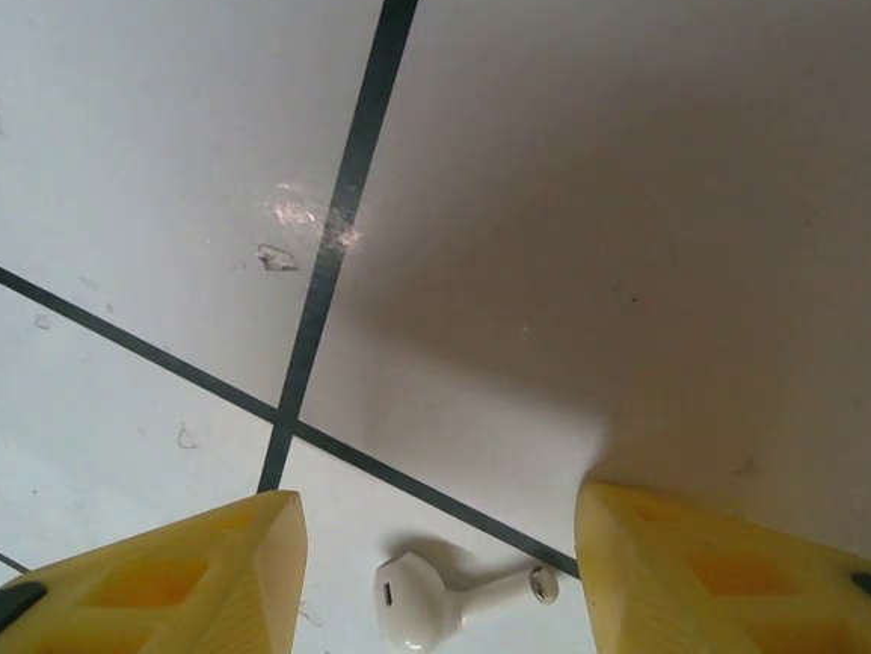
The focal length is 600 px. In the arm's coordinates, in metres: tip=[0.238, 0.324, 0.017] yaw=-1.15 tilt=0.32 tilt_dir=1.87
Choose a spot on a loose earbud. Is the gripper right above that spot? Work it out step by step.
Loose earbud: pixel (415, 598)
Where the gripper would land: (451, 491)
Offset right in the picture ≈ -0.006 m
Offset up in the picture ≈ -0.023 m
Picture right, in the arm's axes = (cos(yaw), sin(yaw)) = (cos(-1.15), sin(-1.15)) = (0.408, -0.913)
Picture up, in the arm's axes = (-sin(yaw), cos(yaw)) = (0.913, 0.408)
Move = offset right * picture right + offset up * picture up = -0.006 * (0.408, -0.913) + (-0.023) * (0.913, 0.408) = (-0.023, -0.004) m
Target = tip + move = (0.238, 0.324) + (-0.023, -0.004) = (0.215, 0.320) m
Length of the move = sqrt((-0.023)^2 + (-0.004)^2) = 0.023 m
Lined up (within 0.02 m)? 0.023 >= 0.02, so no
